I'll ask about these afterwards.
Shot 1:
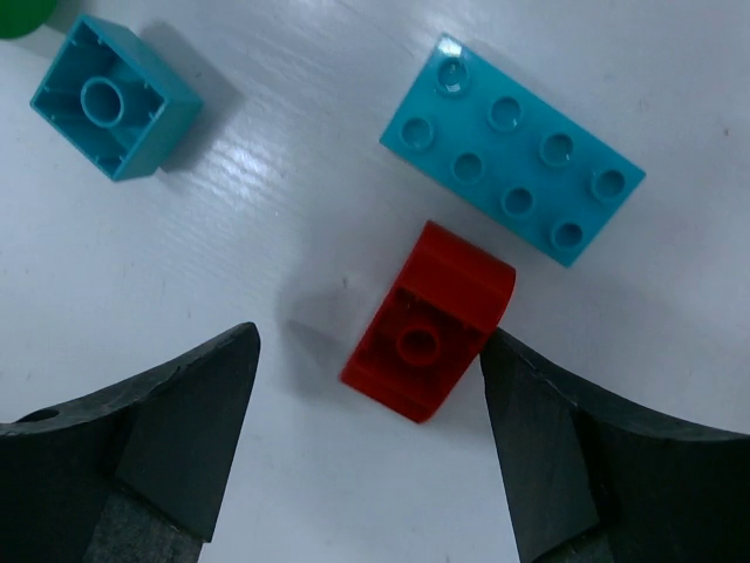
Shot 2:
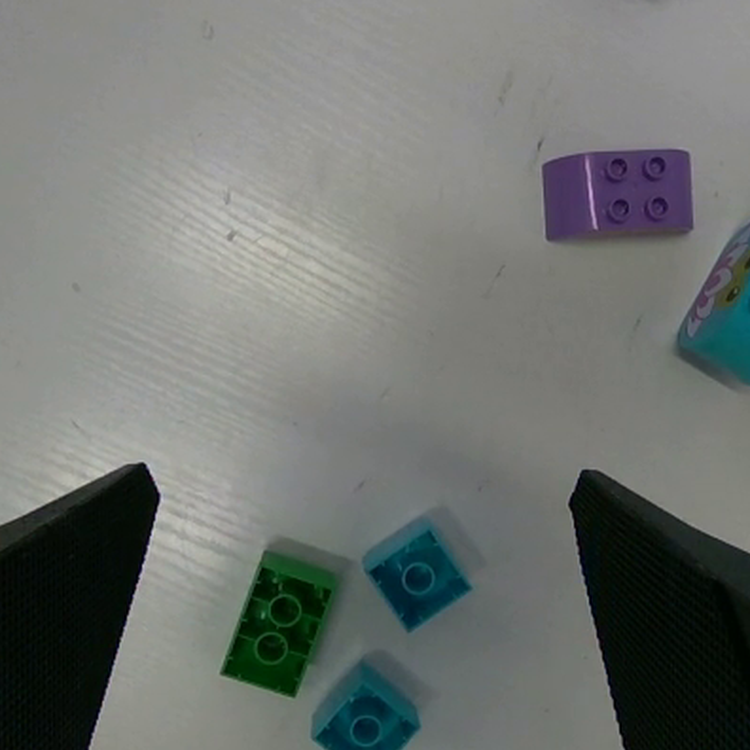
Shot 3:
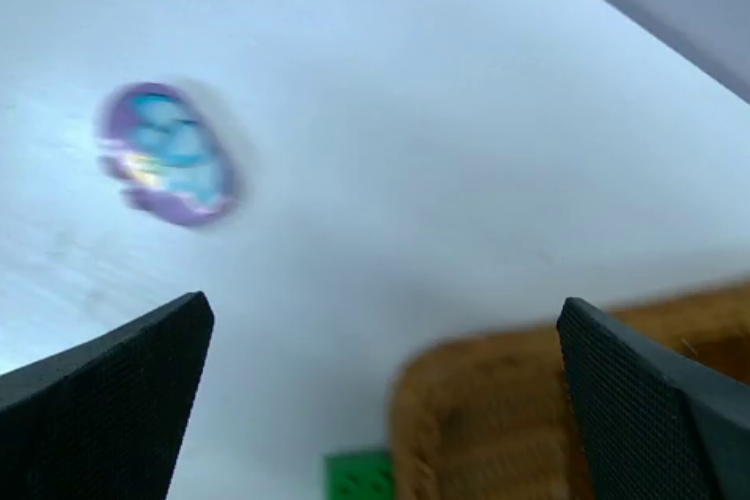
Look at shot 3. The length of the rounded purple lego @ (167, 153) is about 7 cm.
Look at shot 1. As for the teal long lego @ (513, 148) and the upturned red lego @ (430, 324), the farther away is the upturned red lego.
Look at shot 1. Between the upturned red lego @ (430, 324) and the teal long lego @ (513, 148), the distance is 5 cm.
